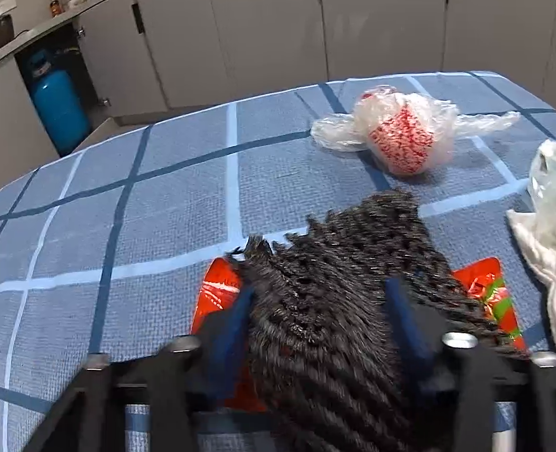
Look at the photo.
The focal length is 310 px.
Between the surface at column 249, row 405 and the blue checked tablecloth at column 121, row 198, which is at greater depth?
I'd go with the blue checked tablecloth at column 121, row 198.
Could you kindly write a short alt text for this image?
A robot gripper reaches towards a dark, rough cloth covering red packaging on a checked tablecloth.
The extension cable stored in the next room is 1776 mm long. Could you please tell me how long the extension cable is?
1776 mm
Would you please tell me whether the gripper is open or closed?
It is open.
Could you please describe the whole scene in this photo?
A dark, coarse-textured cloth lies over something with shiny red packaging on a table covered with a blue checked cloth, with the blurry gripper jaws in the foreground. A knotted clear plastic bag with red and white contents sits further back, and part of a whitish item shows at the right edge. Behind the table are grey cabinets, with a blue gas-cylinder-like container at the upper left.
